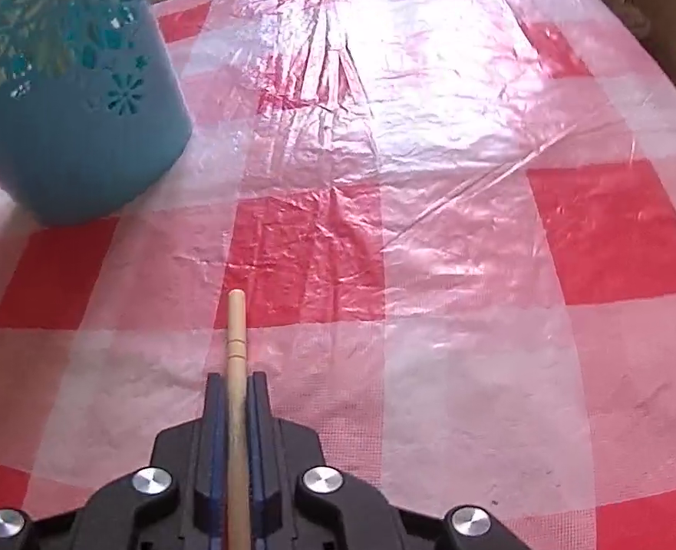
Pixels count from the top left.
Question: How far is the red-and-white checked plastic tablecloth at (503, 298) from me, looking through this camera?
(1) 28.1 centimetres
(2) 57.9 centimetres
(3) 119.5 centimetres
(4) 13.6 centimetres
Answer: 4

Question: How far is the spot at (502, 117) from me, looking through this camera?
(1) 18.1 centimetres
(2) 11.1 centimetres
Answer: 1

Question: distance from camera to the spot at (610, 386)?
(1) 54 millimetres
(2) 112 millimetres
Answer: 2

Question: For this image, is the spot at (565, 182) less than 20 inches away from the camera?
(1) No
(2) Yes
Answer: 2

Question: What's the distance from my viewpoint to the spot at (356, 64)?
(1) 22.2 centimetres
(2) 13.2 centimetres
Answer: 1

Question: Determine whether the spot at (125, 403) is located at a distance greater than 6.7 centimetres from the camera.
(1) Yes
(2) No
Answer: 1

